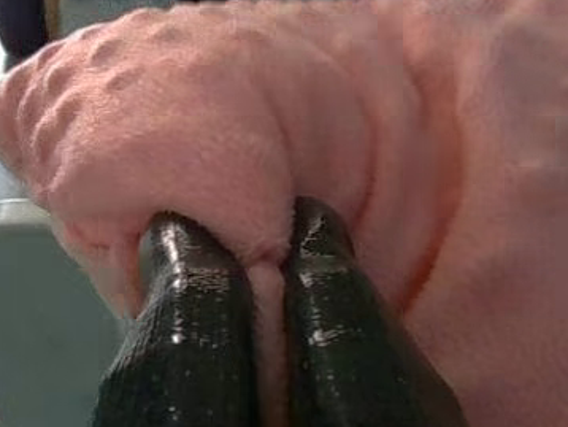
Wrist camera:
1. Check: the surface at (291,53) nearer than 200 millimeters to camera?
yep
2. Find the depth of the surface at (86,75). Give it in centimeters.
The surface at (86,75) sits 12.5 centimeters from the camera.
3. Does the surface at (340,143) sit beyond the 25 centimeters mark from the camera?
nope
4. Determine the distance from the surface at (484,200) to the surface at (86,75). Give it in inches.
In the real scene, the surface at (484,200) and the surface at (86,75) are separated by 3.1 inches, point to point.
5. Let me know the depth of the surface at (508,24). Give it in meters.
The surface at (508,24) sits 0.148 meters from the camera.
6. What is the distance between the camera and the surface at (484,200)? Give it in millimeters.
Along the camera's viewing axis, the surface at (484,200) is 114 millimeters out.
